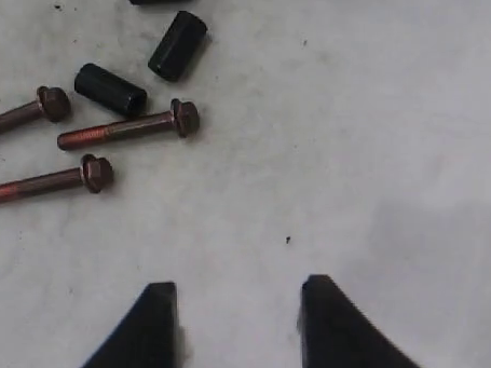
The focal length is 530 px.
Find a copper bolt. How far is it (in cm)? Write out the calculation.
Location: (180, 119)
Endpoints: (84, 128), (199, 116)
Size in the image = √((199 - 84)² + (128 - 116)²) = 116 px
Real size ≈ 6.1 cm
Depth = focal length × real size / size in the image = 530 × 6.1 / 116 = 27.9 cm
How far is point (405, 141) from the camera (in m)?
0.261
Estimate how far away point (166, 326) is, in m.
0.098
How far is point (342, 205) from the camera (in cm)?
25.7
